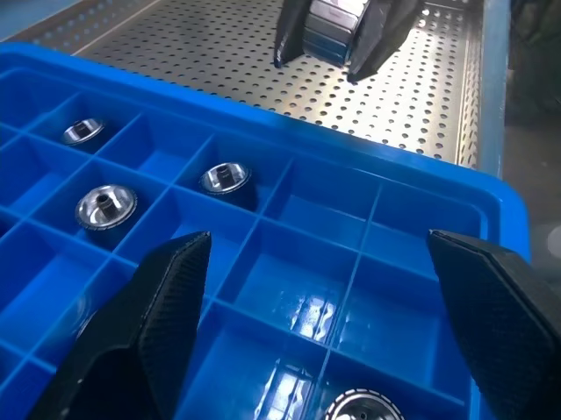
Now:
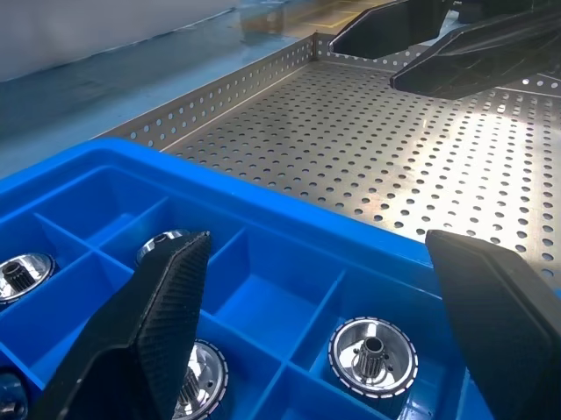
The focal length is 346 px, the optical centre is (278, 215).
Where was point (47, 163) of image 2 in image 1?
out of view
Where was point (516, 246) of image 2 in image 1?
[367, 125]
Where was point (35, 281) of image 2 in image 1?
out of view
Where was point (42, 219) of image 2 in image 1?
out of view
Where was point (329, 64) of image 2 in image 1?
out of view
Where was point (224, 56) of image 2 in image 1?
out of view
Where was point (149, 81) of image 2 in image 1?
out of view
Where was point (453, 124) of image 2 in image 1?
hidden
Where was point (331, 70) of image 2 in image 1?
out of view
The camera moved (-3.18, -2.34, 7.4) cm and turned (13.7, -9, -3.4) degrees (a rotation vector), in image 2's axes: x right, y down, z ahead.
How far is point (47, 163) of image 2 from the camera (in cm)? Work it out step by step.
In image 1: out of view, so can't triangulate
Depth ≈ 21.1 cm
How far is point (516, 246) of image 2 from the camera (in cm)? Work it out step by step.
In image 1: (367, 125)
Lens distortion: small
Without the rotation = (367, 125) rotated by (-13.7, 9, 3.4) degrees = (427, 214)
Disparity in x = 427 - 516 = -89 px
Pixels from centre = 427 - 278 = 149 px
Depth = (focal length × move right - pixels from centre × move ahead) / disparity = (346 × (-3.18) - 149 × 7.4) / (-89) = (-1100.28 - 1102.6) / (-89) = -2202.88 / (-89) = 24.8 cm
